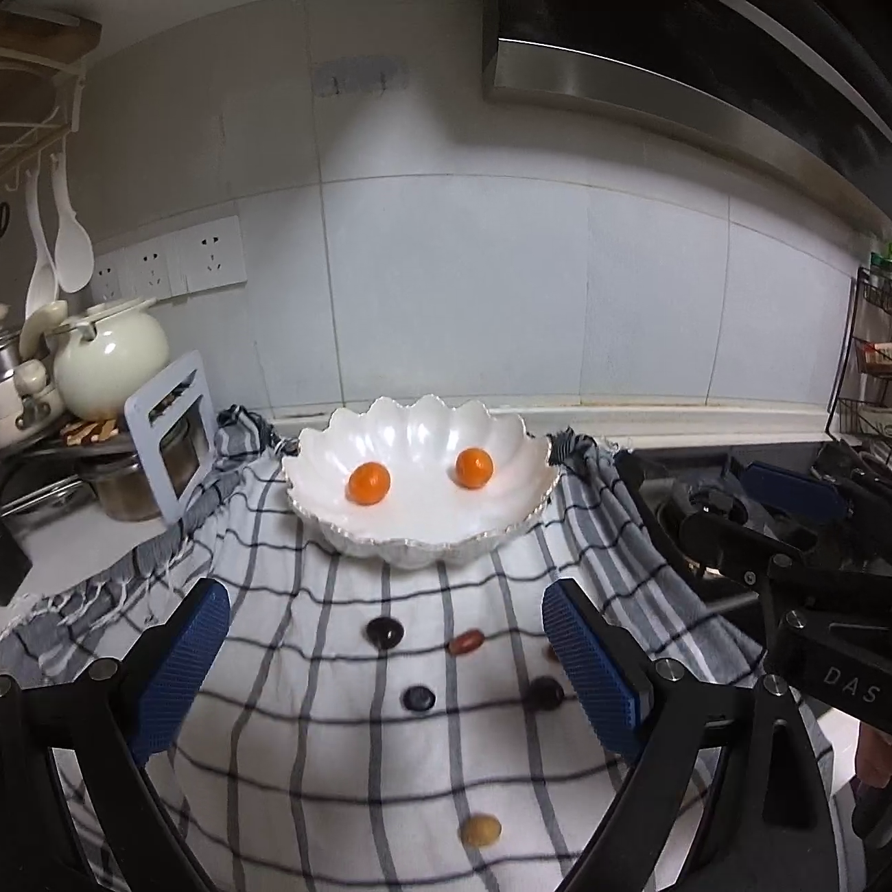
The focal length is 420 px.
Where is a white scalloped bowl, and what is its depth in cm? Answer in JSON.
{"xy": [426, 521], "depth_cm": 43.5}
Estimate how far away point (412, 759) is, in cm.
23.0
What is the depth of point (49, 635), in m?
0.294
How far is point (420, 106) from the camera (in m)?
0.362
